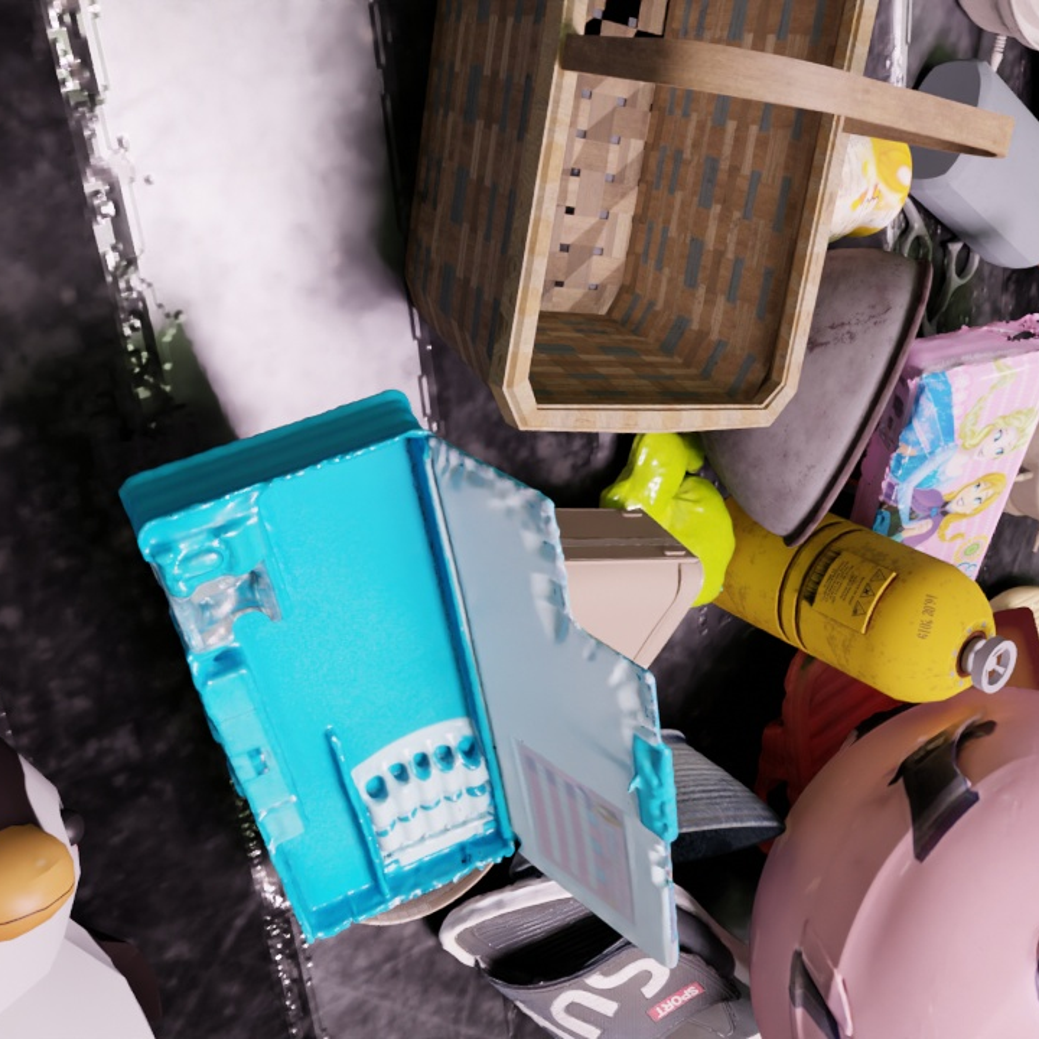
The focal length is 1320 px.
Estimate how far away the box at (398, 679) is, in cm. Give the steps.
Opposite edges: (401, 394), (616, 931)
True span ≈ 20.3 cm
Span in the image = sqrt((616 - 401)^2 + (931 - 394)^2) = 578 px
Depth = focal length * true span / span in the image = 1320 * 20.3 / 578 = 46.4 cm
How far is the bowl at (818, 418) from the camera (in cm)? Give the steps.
Opposite edges: (923, 259), (746, 512)
True span ≈ 14.2 cm
Span in the image = sqrt((923 - 746)^2 + (512 - 259)^2) = 309 px
Depth = focal length * true span / span in the image = 1320 * 14.2 / 309 = 60.7 cm
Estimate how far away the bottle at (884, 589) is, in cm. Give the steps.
Opposite edges: (732, 550), (1013, 671)
True span ≈ 15.0 cm
Span in the image = sqrt((1013 - 732)^2 + (671 - 550)^2) = 306 px
Depth = focal length * true span / span in the image = 1320 * 15.0 / 306 = 64.7 cm
